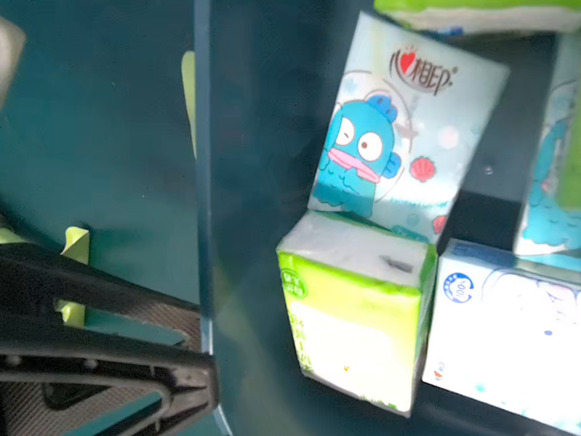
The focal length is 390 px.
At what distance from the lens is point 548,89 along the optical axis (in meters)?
0.127

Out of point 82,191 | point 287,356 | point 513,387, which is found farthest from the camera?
point 82,191

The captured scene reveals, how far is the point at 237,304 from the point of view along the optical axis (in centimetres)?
14.0

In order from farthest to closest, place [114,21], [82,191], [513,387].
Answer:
[82,191], [114,21], [513,387]

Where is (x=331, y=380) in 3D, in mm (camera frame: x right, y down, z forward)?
(18, 63, 159)

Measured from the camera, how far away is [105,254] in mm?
275

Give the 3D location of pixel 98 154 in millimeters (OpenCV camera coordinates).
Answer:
(-108, -33, 261)

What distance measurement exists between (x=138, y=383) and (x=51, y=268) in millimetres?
56

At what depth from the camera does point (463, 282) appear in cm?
12.8

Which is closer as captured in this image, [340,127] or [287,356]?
[340,127]

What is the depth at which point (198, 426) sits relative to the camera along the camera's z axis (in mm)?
262

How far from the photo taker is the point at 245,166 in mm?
133

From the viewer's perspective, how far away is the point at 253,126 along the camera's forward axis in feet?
0.439

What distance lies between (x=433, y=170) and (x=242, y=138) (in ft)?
0.203

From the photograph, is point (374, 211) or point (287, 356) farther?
point (287, 356)

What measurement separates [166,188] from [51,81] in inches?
3.80

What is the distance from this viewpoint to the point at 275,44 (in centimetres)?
13.6

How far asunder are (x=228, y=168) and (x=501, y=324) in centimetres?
10.5

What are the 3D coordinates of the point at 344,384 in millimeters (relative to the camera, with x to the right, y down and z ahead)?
(23, 64, 155)

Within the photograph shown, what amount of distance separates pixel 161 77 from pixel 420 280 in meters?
0.172

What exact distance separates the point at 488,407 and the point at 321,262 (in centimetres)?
10.0

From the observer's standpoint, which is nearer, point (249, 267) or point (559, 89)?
point (559, 89)

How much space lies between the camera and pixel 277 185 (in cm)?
14.5
